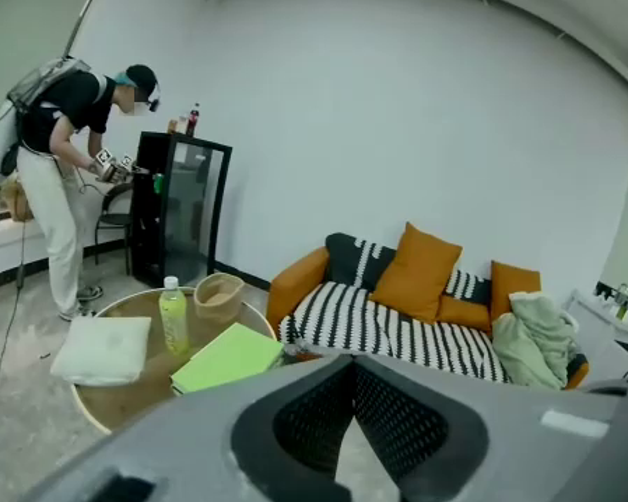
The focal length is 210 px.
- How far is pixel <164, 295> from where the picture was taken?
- Looks like 45.9 centimetres.
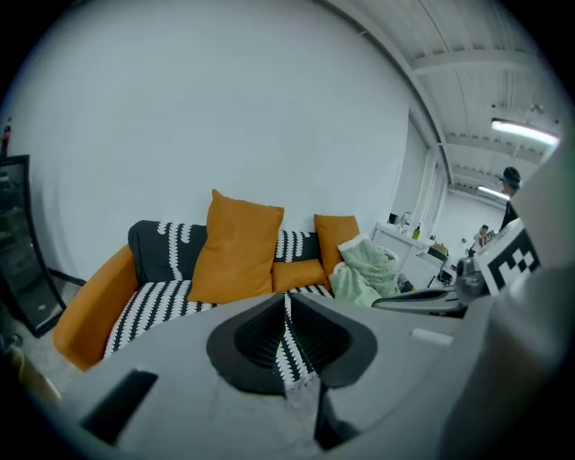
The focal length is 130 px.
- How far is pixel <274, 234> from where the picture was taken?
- Looks like 68.4 centimetres.
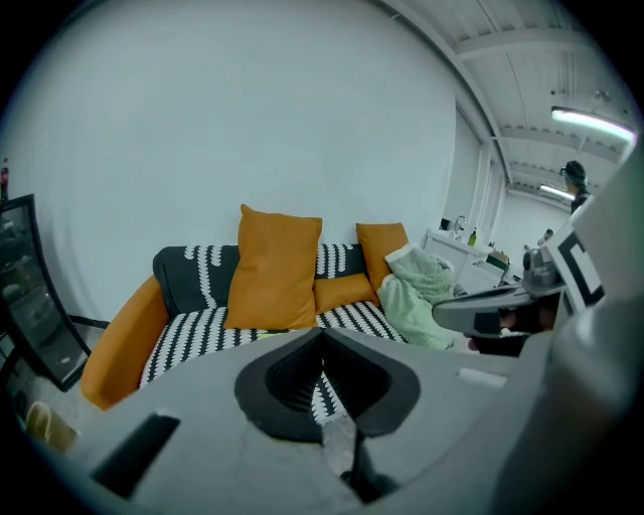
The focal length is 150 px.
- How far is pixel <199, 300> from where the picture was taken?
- Looks like 60.6 centimetres.
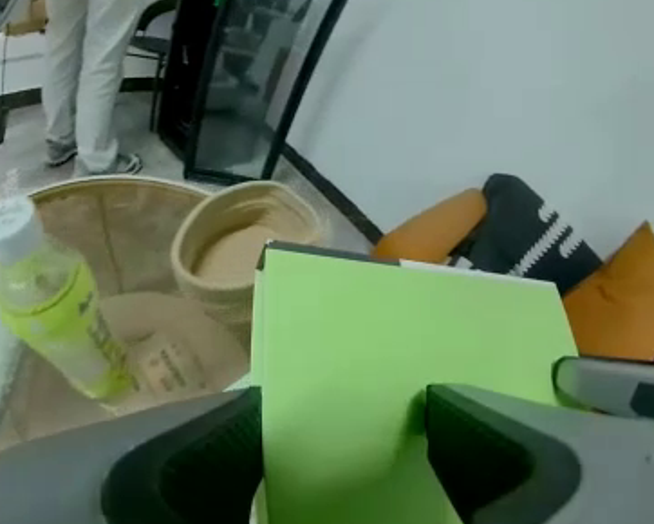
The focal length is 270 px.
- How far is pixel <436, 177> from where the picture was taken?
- Looks like 100.3 centimetres.
